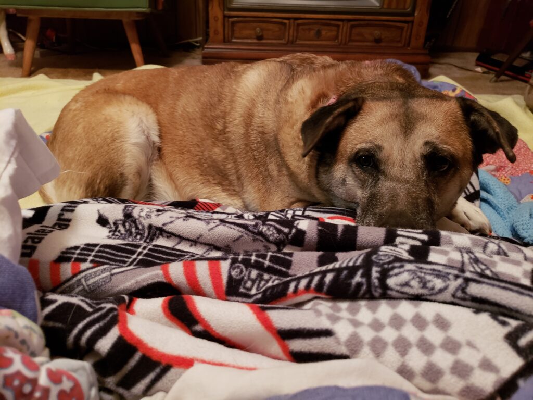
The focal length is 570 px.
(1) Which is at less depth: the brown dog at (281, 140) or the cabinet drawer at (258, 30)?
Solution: The brown dog.
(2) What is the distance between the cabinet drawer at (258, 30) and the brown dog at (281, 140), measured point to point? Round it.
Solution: 98 centimetres.
